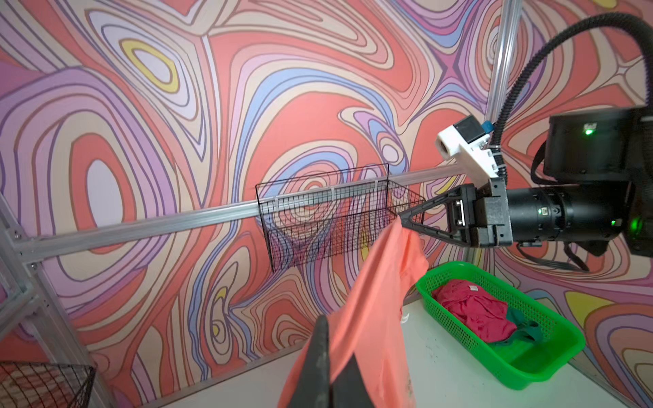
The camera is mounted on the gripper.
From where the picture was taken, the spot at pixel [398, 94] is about 648 mm away.
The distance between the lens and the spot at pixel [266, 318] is 683 mm.
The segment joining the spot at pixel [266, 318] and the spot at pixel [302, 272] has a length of 168 mm.
